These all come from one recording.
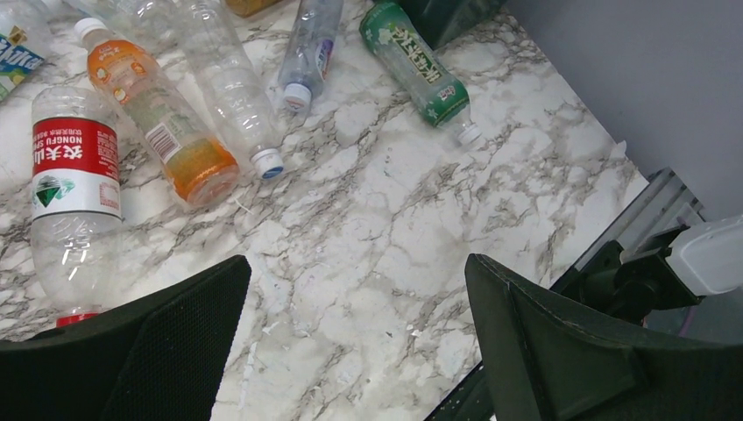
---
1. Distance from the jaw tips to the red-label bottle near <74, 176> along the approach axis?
The remaining forward travel before the fingers are even with the red-label bottle near <74, 176> is 0.153 m.
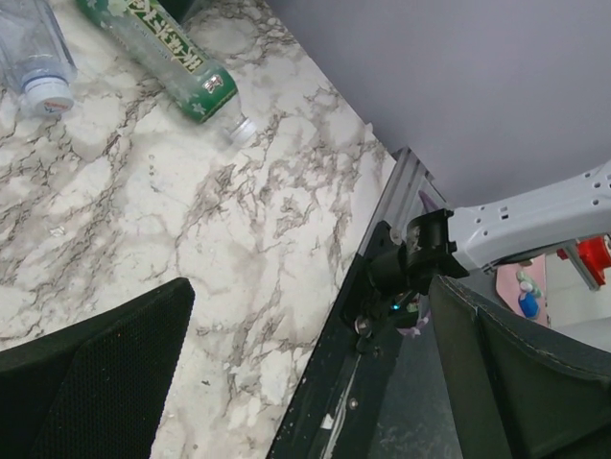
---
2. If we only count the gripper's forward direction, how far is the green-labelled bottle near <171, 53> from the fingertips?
In the gripper's forward direction, the gap from the tips to the green-labelled bottle near <171, 53> measures 0.331 m.
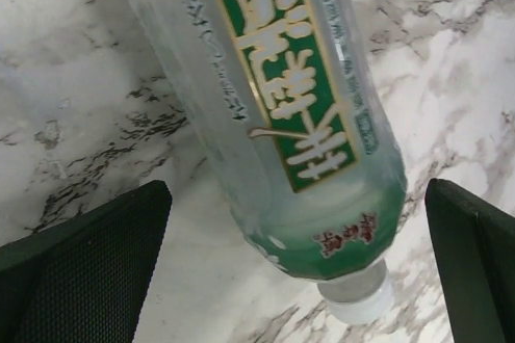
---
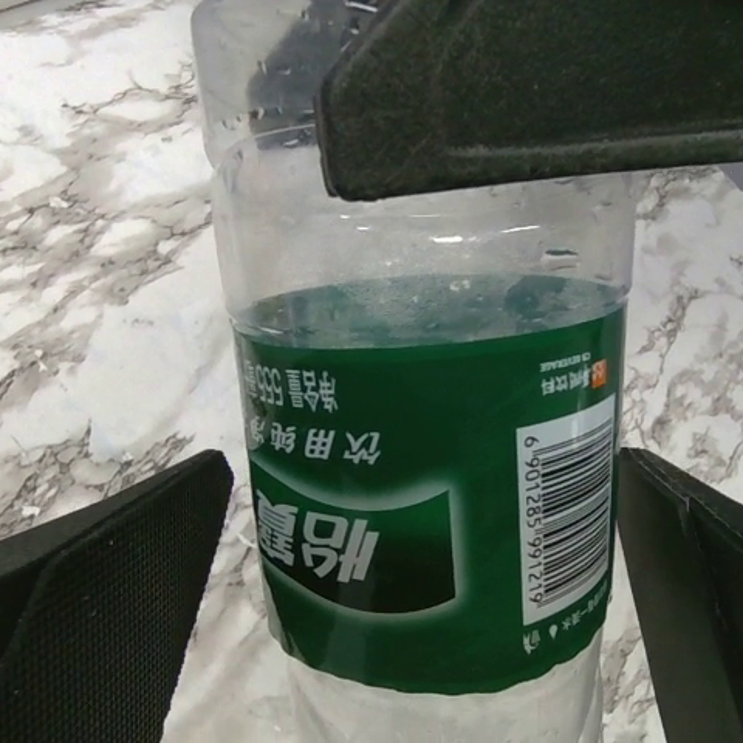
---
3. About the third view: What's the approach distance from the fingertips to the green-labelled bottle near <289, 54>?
In the gripper's forward direction, the gap from the tips to the green-labelled bottle near <289, 54> measures 0.009 m.
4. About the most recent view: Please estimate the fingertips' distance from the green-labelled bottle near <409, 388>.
Straight-line range from the fingertips to the green-labelled bottle near <409, 388>: 0.062 m.
